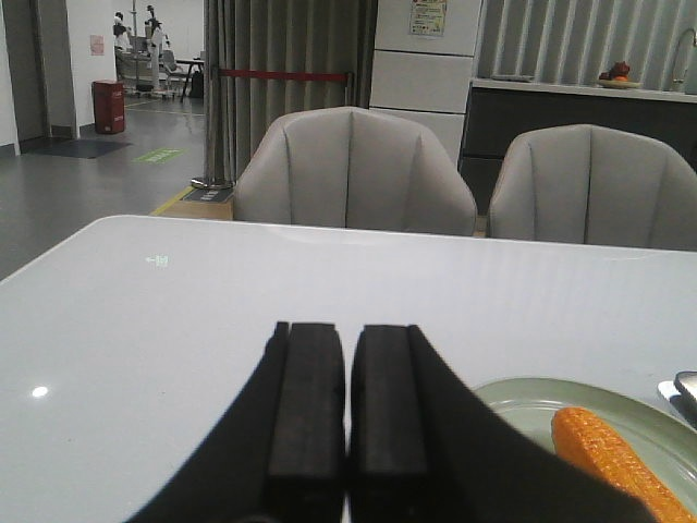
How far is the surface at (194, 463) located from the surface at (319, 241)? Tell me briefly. The Euclidean distance from the surface at (194, 463) to the surface at (319, 241) measures 0.738m.
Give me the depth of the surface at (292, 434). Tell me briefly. The surface at (292, 434) appears at a camera distance of 0.079m.
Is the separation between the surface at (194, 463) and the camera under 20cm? yes
